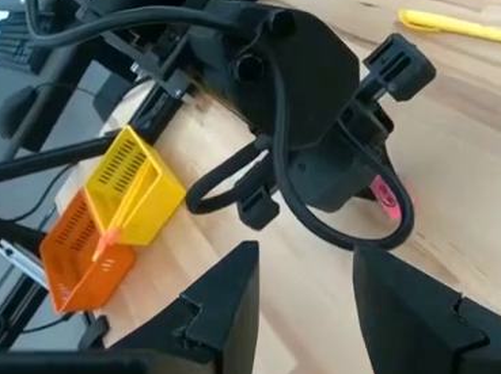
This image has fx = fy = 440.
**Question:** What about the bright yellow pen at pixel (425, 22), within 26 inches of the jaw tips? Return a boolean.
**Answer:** True

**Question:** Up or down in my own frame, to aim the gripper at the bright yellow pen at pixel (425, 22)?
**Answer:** Up

